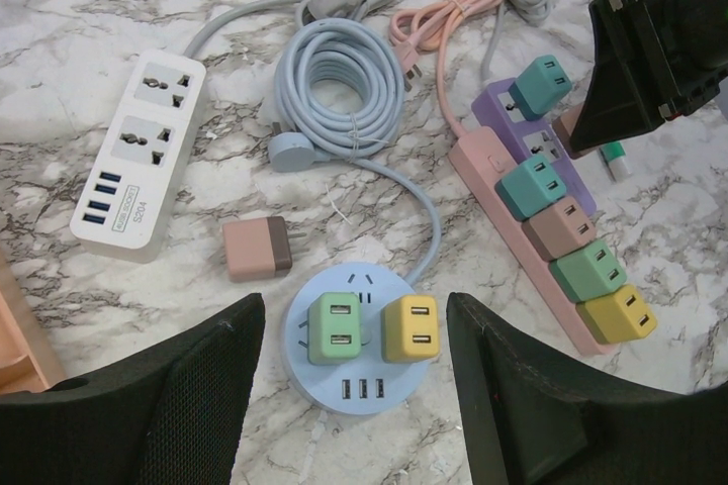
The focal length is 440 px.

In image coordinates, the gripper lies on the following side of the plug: left.
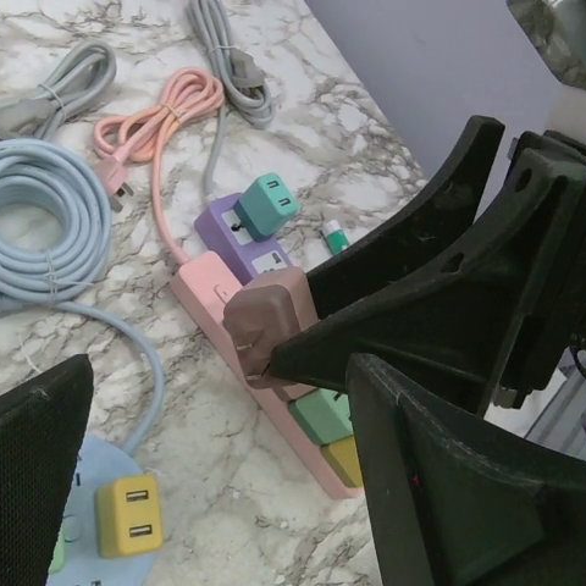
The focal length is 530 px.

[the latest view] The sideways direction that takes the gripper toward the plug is left.
